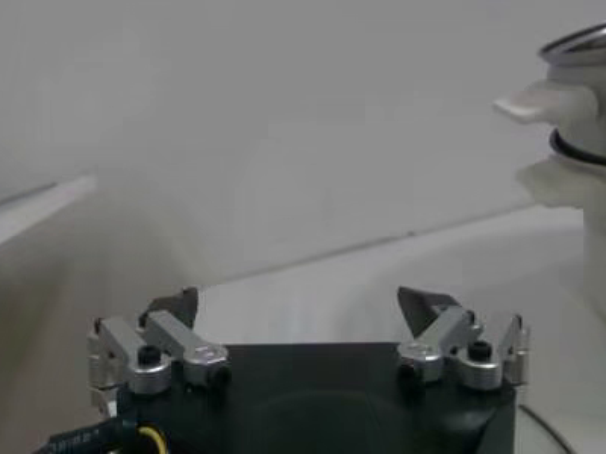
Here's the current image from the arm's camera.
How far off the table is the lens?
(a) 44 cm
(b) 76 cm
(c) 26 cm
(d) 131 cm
(c)
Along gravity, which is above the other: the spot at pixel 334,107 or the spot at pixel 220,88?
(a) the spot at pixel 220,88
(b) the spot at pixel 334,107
(a)
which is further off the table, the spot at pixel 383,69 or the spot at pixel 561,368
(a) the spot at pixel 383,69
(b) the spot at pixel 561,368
(a)
